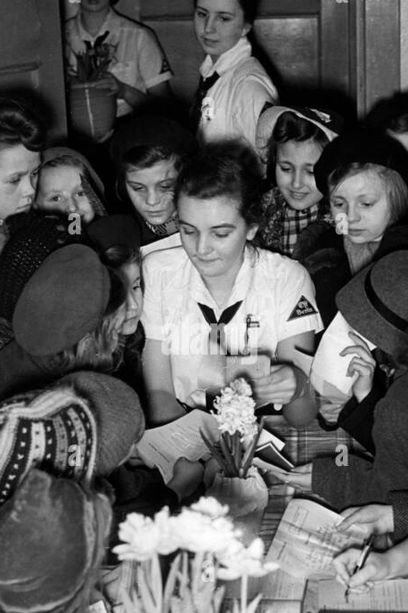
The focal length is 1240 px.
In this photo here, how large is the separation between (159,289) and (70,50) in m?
2.62

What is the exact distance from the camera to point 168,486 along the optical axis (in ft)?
9.04

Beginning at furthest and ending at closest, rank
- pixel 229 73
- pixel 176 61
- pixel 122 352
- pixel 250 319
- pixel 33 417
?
pixel 176 61, pixel 229 73, pixel 250 319, pixel 122 352, pixel 33 417

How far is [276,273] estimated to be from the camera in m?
3.54

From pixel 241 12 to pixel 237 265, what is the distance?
188 cm

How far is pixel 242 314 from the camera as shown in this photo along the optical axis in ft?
11.5

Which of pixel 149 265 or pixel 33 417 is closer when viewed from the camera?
pixel 33 417

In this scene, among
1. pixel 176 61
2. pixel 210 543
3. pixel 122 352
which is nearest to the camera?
pixel 210 543

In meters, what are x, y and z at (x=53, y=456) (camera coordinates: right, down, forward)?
(-0.26, 0.26, 2.11)

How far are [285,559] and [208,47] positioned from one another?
10.2ft

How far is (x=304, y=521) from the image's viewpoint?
2561mm

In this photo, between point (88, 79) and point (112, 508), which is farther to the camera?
point (88, 79)

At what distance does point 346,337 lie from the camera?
10.3 ft

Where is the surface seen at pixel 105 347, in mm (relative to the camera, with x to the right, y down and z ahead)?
(-210, 87, 2645)

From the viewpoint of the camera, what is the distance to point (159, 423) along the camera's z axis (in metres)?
3.31

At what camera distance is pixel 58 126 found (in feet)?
17.7

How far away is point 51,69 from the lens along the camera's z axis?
5.33 m

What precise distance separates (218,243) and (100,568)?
1633mm

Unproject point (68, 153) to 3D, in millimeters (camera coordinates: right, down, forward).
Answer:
(-430, -482, 3965)

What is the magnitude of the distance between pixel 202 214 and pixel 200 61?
3.61m

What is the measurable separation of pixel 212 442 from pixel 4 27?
116 inches

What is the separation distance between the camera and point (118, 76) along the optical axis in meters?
5.95

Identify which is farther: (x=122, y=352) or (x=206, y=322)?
(x=206, y=322)
